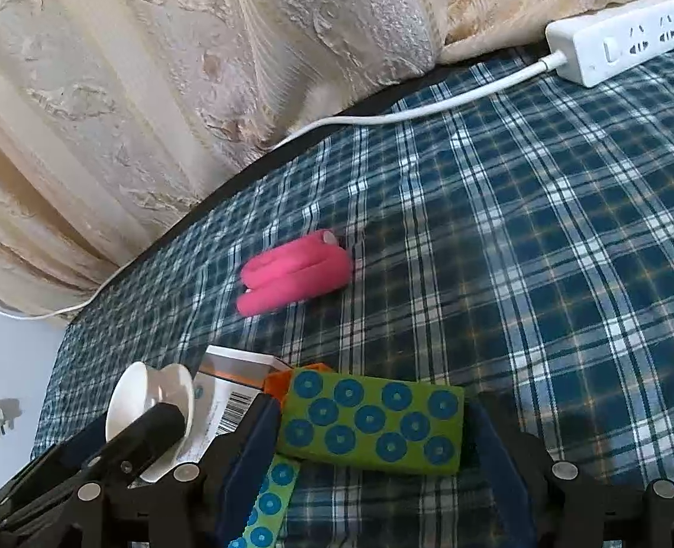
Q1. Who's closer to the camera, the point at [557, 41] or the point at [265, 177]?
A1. point at [557, 41]

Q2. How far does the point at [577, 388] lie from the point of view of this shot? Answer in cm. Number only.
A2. 9.8

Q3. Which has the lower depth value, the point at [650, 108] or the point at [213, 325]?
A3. point at [650, 108]

